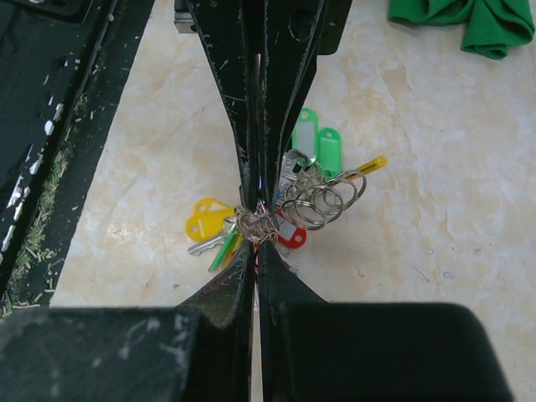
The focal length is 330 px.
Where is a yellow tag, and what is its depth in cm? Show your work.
Pixel: (203, 225)
Edge pixels: (208, 210), (212, 236)
Size in the image = √((212 - 208)² + (236 - 210)²) = 26 px
Real size ≈ 2.1 cm
Distance from the camera = focal length · real size / size in the image = 330 · 2.1 / 26 = 26.7 cm
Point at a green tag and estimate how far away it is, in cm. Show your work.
Pixel: (330, 144)
Edge pixels: (316, 153), (341, 153)
Size in the image = 341 - 316 = 25 px
Real size ≈ 2.2 cm
Distance from the camera = focal length · real size / size in the image = 330 · 2.2 / 25 = 29.0 cm
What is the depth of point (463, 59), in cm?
33.8
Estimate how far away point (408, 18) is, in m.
0.32
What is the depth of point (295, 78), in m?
0.11
